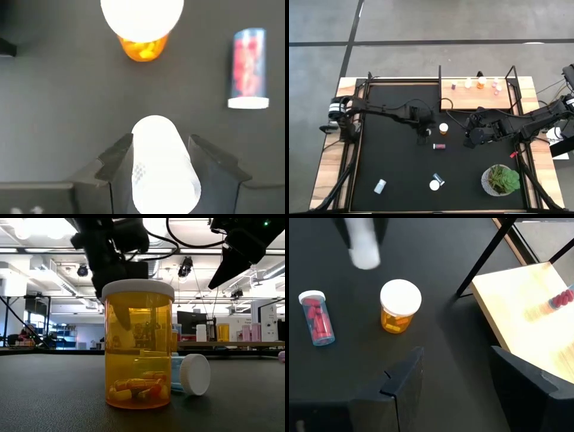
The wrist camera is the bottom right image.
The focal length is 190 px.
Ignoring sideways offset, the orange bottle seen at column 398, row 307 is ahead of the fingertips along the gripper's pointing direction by 10.3 centimetres.
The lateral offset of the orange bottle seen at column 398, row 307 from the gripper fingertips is 5.8 centimetres to the left.
